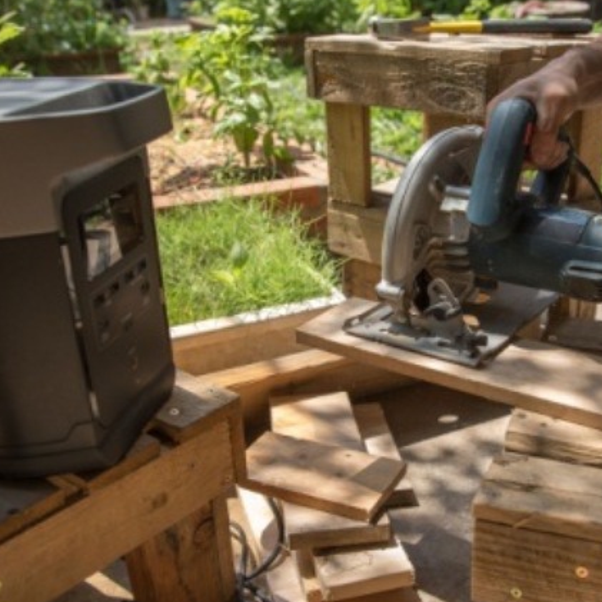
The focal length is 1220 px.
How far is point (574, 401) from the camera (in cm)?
108.4
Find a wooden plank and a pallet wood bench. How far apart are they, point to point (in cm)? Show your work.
Wooden plank: at (50, 558), depth ≈ 99.3 cm
Pallet wood bench: at (425, 92), depth ≈ 141.8 cm
Offset in the image plane ≈ 56.8 cm
Depth offset = 141.8 − 99.3 = 42.5 cm
Total distance = √(offset in the image plane² + depth offset²) = √(56.8² + 42.5²) = 70.9 cm
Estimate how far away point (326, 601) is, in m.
1.195
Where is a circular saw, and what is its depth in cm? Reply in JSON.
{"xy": [488, 245], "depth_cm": 117.2}
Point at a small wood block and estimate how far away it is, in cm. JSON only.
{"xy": [321, 475], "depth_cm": 128.1}
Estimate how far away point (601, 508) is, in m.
0.956
